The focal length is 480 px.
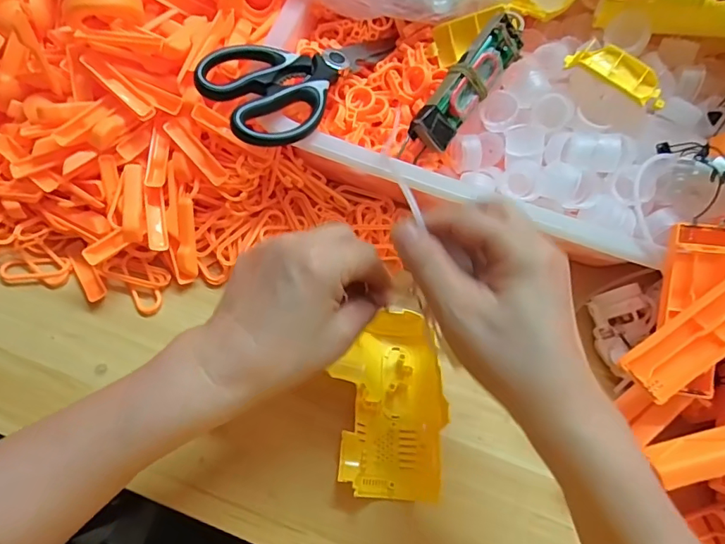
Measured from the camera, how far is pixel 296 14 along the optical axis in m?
0.393

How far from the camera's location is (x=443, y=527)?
33.9cm

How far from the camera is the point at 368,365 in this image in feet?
1.221

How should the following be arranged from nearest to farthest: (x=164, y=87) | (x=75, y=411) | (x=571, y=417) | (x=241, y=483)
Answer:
(x=571, y=417), (x=75, y=411), (x=241, y=483), (x=164, y=87)

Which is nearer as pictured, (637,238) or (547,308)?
(547,308)

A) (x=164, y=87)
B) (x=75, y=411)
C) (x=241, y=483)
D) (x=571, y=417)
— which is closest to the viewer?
(x=571, y=417)

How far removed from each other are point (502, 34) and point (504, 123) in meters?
0.064

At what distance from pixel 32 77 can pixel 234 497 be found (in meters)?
0.356

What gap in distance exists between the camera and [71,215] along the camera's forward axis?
14.33 inches

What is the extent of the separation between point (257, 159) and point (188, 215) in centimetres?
7.0

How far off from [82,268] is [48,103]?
0.129 metres

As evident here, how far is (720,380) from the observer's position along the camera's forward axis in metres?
0.360

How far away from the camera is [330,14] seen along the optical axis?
0.423 meters

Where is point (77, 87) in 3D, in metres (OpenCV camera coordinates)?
(-0.221, -0.142, 0.359)

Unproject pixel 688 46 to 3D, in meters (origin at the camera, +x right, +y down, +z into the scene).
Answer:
(0.254, -0.176, 0.394)

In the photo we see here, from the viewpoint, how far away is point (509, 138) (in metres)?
0.375

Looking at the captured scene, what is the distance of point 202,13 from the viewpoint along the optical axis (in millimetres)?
393

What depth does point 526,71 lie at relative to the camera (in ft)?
1.224

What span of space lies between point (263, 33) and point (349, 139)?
0.113 m

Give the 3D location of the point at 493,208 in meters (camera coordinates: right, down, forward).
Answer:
(0.072, -0.035, 0.273)

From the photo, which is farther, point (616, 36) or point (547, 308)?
point (616, 36)

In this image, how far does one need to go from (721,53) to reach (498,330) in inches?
15.00
